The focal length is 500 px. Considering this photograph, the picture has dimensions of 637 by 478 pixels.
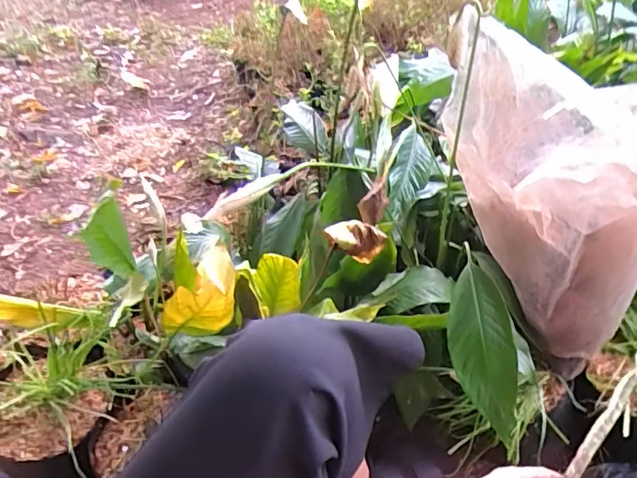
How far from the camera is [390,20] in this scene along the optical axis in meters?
1.510

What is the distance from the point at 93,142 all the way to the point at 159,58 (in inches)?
31.33

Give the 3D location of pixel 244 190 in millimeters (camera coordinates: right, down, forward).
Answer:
(-76, -51, 540)

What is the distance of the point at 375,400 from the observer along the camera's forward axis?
490mm

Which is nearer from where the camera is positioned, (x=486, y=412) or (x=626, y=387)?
(x=626, y=387)

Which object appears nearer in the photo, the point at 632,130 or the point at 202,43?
the point at 632,130

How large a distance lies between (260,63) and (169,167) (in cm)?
40.6

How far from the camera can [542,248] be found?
0.528 metres

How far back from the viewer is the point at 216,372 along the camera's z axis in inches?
15.37

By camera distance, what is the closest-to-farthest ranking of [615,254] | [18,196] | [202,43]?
[615,254] < [18,196] < [202,43]

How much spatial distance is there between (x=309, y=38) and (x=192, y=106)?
572 mm

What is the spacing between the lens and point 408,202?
720 mm

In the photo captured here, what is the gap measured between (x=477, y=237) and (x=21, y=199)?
1234 millimetres

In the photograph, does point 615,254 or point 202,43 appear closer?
point 615,254

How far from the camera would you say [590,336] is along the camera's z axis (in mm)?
591

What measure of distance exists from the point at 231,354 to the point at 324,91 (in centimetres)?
106.2

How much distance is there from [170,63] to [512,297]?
1982mm

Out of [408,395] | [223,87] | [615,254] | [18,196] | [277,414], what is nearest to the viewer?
[277,414]

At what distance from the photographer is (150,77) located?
2.025 meters

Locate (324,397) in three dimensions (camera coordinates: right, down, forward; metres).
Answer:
(0.005, 0.115, 0.366)

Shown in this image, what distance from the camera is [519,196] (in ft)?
1.557

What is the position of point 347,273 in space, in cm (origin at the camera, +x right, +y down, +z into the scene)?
(4.0, 4.6, 67.2)

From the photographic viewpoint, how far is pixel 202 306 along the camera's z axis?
24.28 inches
